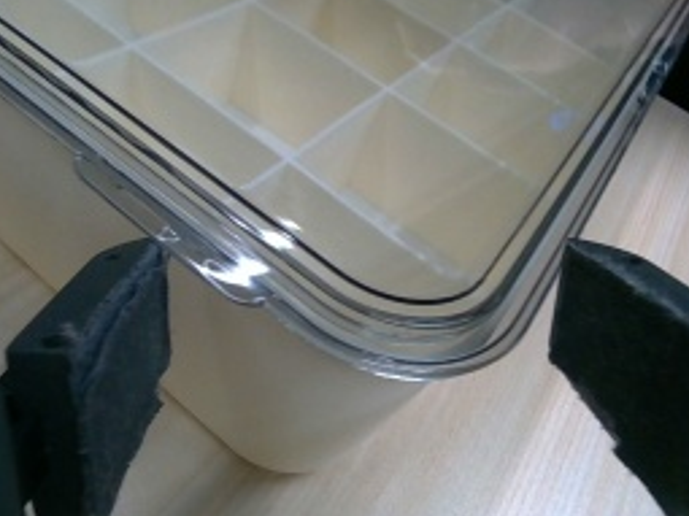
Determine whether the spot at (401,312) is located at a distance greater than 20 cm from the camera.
Nope.

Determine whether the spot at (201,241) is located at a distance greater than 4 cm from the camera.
Yep.

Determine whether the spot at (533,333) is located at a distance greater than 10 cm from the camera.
Yep.

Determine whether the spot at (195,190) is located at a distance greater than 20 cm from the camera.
Nope.

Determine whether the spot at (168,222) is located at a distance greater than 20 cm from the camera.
Nope.

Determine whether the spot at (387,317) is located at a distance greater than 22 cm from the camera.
Nope.

